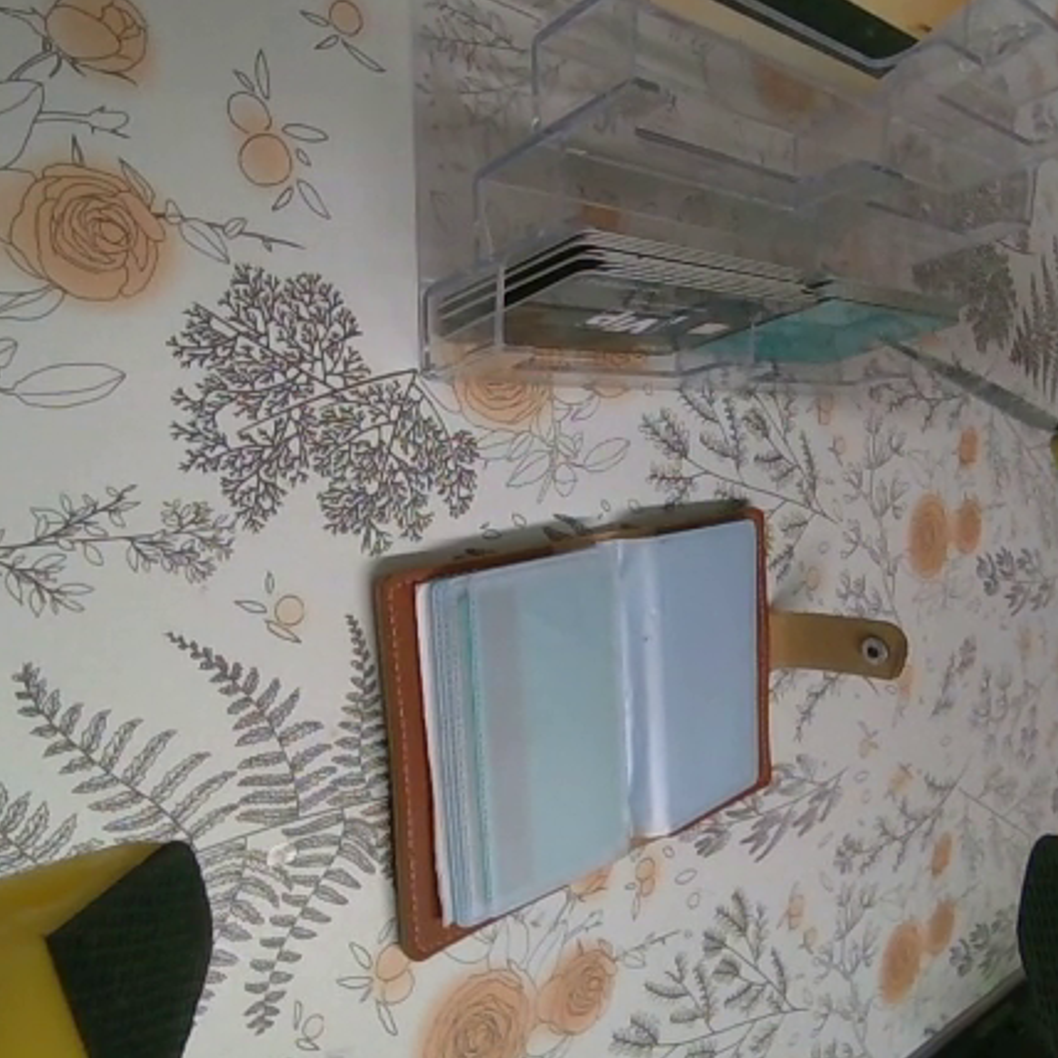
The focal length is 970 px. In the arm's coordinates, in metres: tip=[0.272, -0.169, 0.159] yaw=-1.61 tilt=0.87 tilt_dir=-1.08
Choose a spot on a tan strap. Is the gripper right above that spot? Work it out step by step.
Tan strap: pixel (802, 641)
Spot straight below the gripper: (100, 678)
Offset right in the image ≈ 0.238 m
Offset up in the image ≈ -0.021 m (measured parallel to the ground, though from here the point appears above the landing spot)
Image right, in the arm's axes = (cos(yaw), sin(yaw)) = (cos(-1.61), sin(-1.61)) = (-0.039, -0.999)
Image up, in the arm's axes = (-sin(yaw), cos(yaw)) = (0.999, -0.039)
Move = offset right * image right + offset up * image up = 0.238 * (-0.039, -0.999) + (-0.021) * (0.999, -0.039) = (-0.030, -0.237) m
Target = tip + move = (0.272, -0.169) + (-0.030, -0.237) = (0.242, -0.406) m
Length of the move = sqrt((-0.030)^2 + (-0.237)^2) = 0.239 m
Lined up (within 0.02 m)? 0.239 >= 0.02, so no
